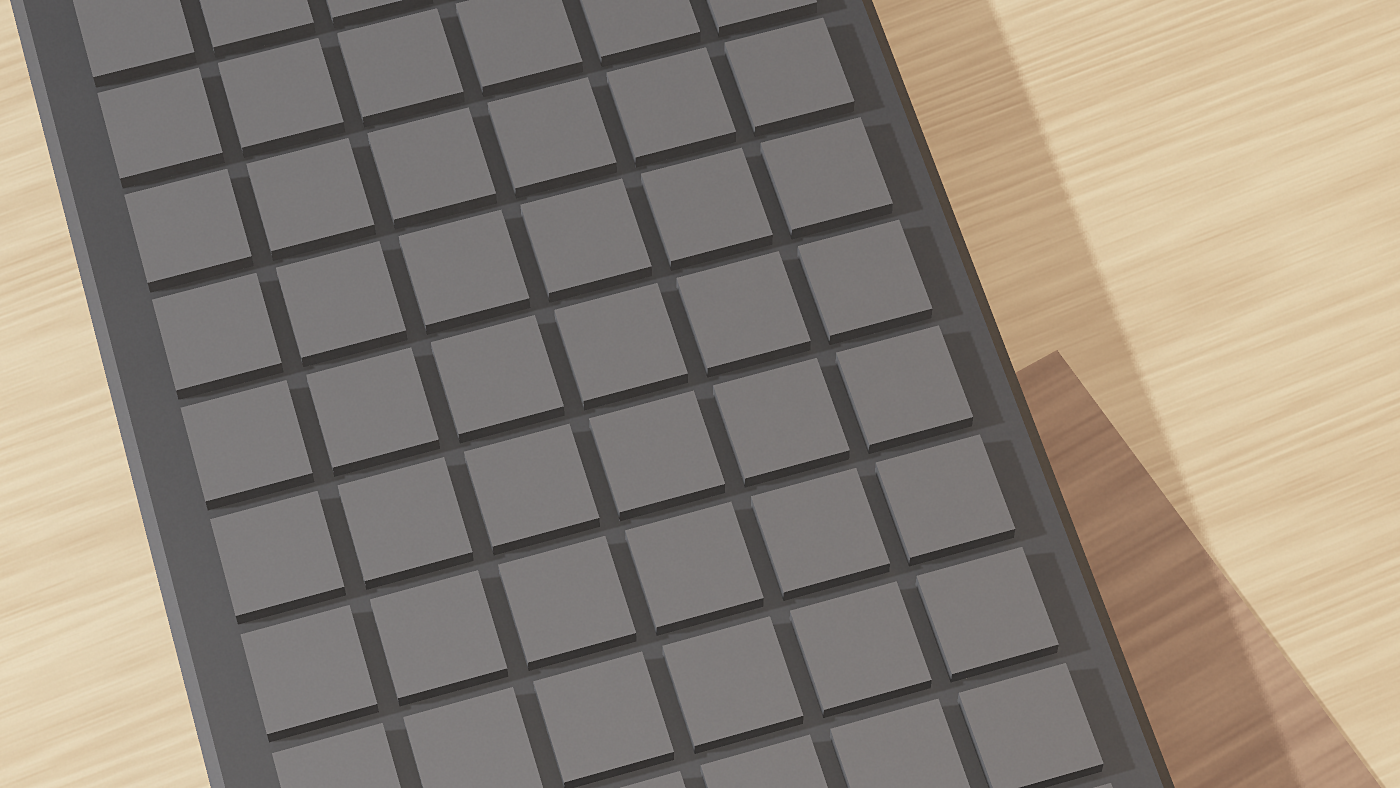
Along the viewing direction, how far away is the point at (966, 303)?
Answer:
Depth: 55.8 cm.
How far is it from the point at (239, 476) over to the point at (1232, 25)?
Answer:
roughly 17.8 cm
I'd like the distance from the camera to the point at (1232, 25).
Answer:
It's roughly 59.8 cm from the lens.
What's the range from the camera to the point at (292, 698)?
Answer:
I'd estimate 52.5 cm.
Estimate depth: the point at (71, 182).
Answer:
About 56.8 cm from the camera.
How far back from the lens is the point at (239, 476)?
Answer:
Approximately 54.1 cm.
Need depth of the point at (612, 21) from the camera.
Answer:
The depth is 57.8 cm.
